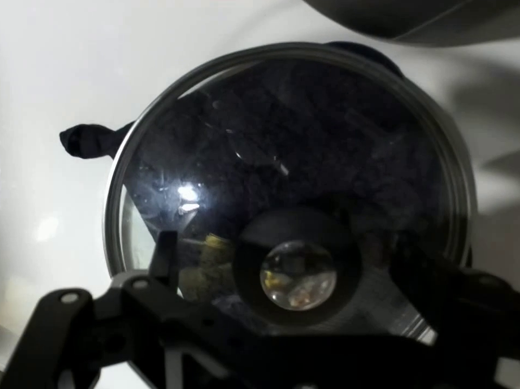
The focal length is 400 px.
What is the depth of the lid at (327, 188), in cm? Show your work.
Real span ~ 19.1 cm
Edges: (110, 184), (468, 191)
Span in pixels = sqrt((468 - 110)**2 + (191 - 184)**2) = 358 px
Depth = focal length * real span / span in pixels = 400 * 19.1 / 358 = 21.3 cm
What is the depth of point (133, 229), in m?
0.220
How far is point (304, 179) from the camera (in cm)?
20.1
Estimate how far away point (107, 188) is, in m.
0.216
